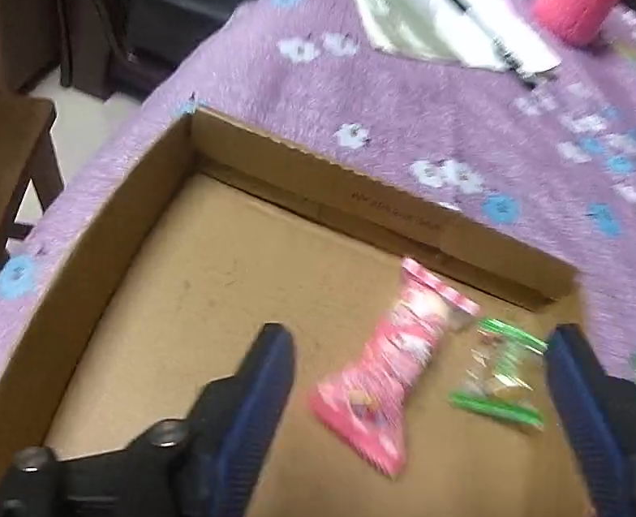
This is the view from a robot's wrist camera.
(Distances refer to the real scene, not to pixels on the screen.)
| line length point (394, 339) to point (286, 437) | 58 mm |
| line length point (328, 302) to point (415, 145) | 126 mm |
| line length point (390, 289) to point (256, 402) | 142 mm |
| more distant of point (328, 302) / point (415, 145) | point (415, 145) |
